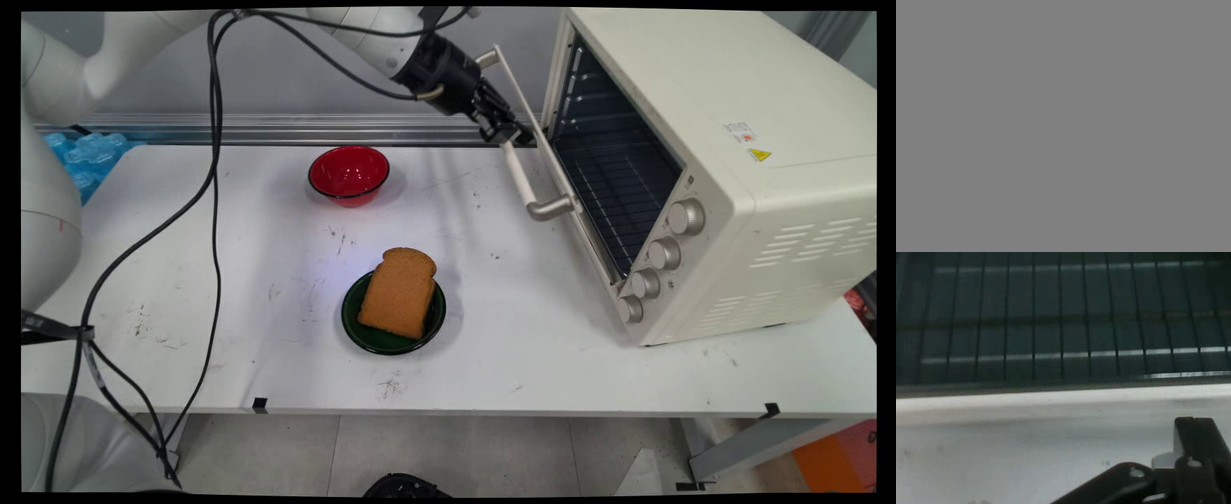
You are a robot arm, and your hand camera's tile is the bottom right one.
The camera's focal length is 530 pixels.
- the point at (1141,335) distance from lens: 474 mm
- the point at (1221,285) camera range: 497 mm
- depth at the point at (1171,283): 502 mm
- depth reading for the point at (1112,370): 458 mm
